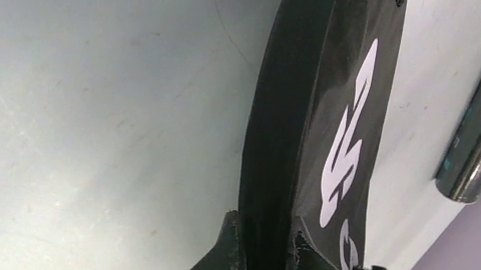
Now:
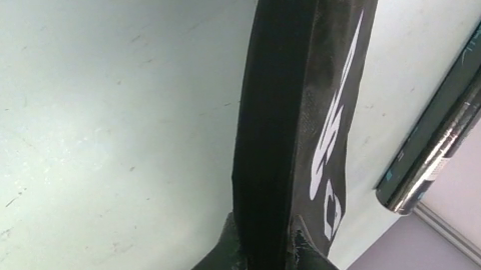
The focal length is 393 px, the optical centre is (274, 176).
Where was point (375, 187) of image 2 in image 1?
[433, 177]
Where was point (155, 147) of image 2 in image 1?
[172, 205]
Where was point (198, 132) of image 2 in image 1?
[214, 181]
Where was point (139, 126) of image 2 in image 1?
[150, 192]
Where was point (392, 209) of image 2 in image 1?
[455, 199]
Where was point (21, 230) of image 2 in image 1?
out of view
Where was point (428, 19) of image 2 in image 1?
[455, 1]
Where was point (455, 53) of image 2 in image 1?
out of view
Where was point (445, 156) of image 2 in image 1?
out of view
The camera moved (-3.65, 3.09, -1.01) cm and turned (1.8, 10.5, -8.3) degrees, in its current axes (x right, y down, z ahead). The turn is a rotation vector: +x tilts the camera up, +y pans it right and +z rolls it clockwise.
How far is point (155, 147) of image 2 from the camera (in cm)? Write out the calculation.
Same point in image 1: (172, 205)
Lens distortion: small
Corrected for the turn = (172, 205) rotated by (-1.8, -10.5, 8.3) degrees = (86, 198)
Parallax in x = 86 - 155 = -69 px
Pixels from centre = 86 - 274 = -188 px
Depth = (focal length * move right - pixels from centre * move ahead) / parallax = (393 * (-3.65) - (-188) * (-1.01)) / (-69) = (-1434.45 - 189.88) / (-69) = -1624.33 / (-69) = 23.5 cm
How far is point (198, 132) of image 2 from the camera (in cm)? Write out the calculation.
Same point in image 1: (214, 181)
Lens distortion: small
Corrected for the turn = (214, 181) rotated by (-1.8, -10.5, 8.3) degrees = (136, 179)
Parallax in x = 136 - 198 = -62 px
Pixels from centre = 136 - 274 = -138 px
Depth = (focal length * move right - pixels from centre * move ahead) / parallax = (393 * (-3.65) - (-138) * (-1.01)) / (-62) = (-1434.45 - 139.38) / (-62) = -1573.83 / (-62) = 25.4 cm
